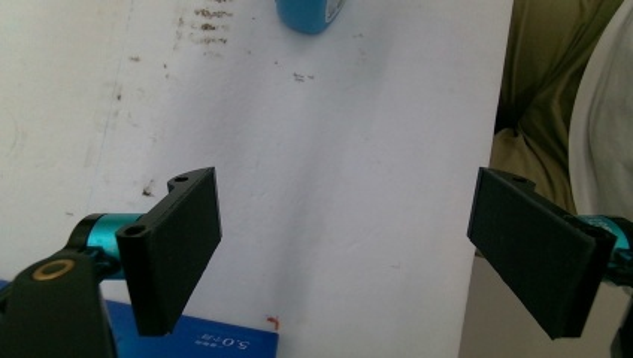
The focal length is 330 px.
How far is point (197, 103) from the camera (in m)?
0.249
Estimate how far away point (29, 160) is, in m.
0.240
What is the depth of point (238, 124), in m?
0.250
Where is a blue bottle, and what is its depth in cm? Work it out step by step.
Pixel: (308, 15)
Opposite edges: (281, 17), (335, 17)
Apparent span = 335 - 281 = 54 px
True span ~ 4.1 cm
Distance = focal length * true span / apparent span = 330 * 4.1 / 54 = 25.1 cm
